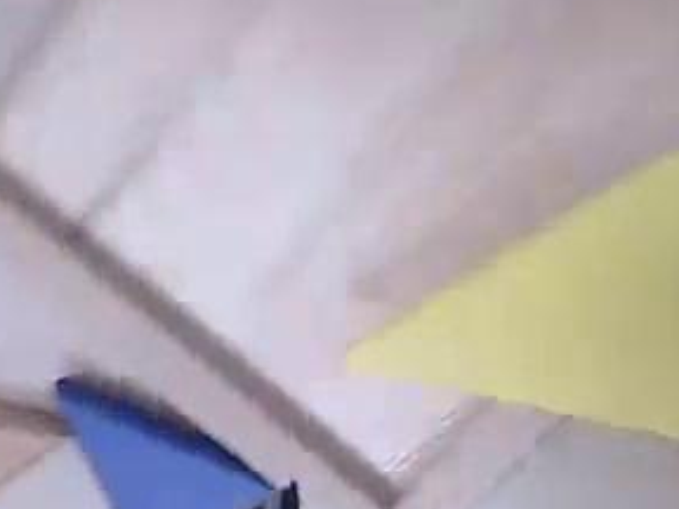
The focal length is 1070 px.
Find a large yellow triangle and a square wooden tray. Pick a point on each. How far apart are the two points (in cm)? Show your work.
Large yellow triangle: at (621, 319), depth ≈ 18.8 cm
Square wooden tray: at (338, 71), depth ≈ 18.2 cm
Offset in the image plane ≈ 6.5 cm
Depth offset = 18.8 - 18.2 = 0.6 cm
Total distance = √(offset in the image plane² + depth offset²) = √(6.5² + 0.6²) = 6.5 cm
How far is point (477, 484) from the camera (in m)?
0.20
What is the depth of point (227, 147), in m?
0.19
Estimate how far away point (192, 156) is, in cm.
18.9
